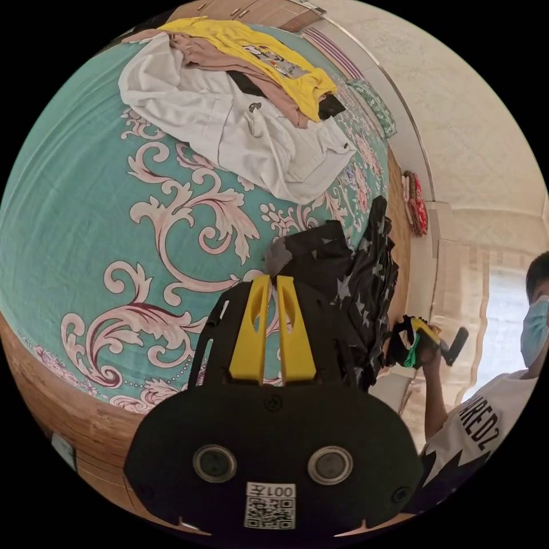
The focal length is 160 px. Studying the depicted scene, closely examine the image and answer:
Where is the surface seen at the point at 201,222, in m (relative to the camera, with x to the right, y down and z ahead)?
(-0.081, -0.061, 0.158)

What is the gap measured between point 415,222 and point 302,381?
1.990m

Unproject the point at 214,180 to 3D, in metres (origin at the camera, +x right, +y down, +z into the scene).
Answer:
(-0.073, -0.117, 0.163)

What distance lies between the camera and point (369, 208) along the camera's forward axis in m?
0.477

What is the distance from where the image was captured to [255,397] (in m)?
0.048

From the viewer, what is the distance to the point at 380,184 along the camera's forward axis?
59.0 centimetres

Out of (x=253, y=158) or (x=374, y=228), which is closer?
(x=253, y=158)

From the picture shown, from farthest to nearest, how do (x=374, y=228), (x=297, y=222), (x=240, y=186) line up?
1. (x=374, y=228)
2. (x=297, y=222)
3. (x=240, y=186)

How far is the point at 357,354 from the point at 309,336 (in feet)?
1.510

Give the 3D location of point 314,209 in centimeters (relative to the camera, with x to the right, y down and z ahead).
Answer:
(7.0, -12.6, 27.4)

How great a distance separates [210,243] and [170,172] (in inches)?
3.77

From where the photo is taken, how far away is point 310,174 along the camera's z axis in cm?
25.7

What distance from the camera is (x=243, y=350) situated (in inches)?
2.80

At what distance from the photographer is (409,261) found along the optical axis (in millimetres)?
1187

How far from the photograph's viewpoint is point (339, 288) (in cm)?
32.4

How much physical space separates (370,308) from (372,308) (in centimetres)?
1.5

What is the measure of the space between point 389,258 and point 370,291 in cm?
26.1

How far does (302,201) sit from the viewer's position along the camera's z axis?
0.224m

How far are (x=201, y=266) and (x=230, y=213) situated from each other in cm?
7.2

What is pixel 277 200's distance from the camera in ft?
0.724

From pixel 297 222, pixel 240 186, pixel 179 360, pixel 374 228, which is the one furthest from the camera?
pixel 374 228

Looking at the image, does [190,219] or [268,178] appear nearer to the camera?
[190,219]

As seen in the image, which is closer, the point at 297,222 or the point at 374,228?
the point at 297,222
